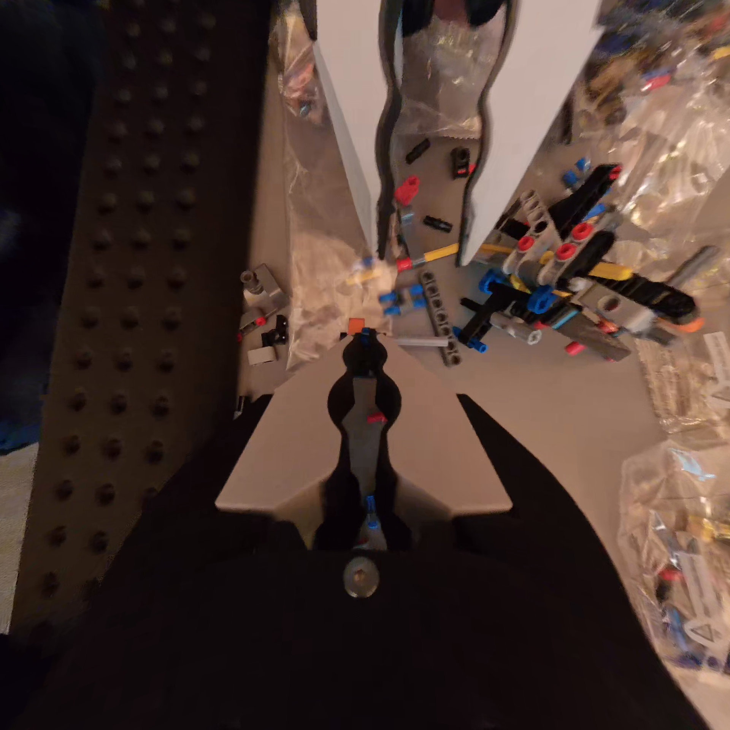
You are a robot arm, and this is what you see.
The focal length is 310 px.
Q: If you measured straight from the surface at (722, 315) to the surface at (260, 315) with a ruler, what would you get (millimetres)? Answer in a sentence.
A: The distance of the surface at (722, 315) from the surface at (260, 315) is about 244 mm.
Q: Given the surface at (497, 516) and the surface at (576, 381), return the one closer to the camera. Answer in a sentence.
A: The nearer to the camera, of the surface at (497, 516) and the surface at (576, 381), is the surface at (497, 516).
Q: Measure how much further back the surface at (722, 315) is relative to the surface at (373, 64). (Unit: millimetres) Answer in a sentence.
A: The extra depth of the surface at (722, 315) over the surface at (373, 64) is 71 mm.
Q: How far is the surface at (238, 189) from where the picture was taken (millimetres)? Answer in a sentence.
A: The range from the camera to the surface at (238, 189) is 173 mm.
